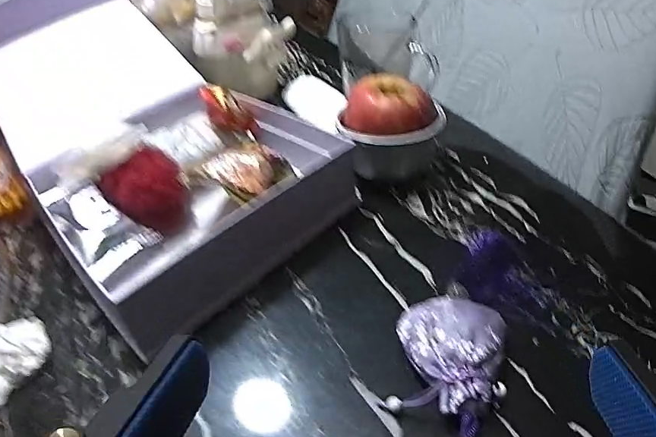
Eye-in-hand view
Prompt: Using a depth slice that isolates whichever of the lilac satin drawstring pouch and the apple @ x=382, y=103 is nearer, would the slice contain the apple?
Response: No.

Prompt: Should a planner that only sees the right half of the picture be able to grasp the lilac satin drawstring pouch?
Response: Yes.

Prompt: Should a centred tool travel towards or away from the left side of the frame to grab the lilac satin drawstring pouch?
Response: Away from.

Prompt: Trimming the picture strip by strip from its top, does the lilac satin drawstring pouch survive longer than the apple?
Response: Yes.

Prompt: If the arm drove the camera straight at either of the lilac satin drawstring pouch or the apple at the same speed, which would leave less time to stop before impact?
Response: The lilac satin drawstring pouch.

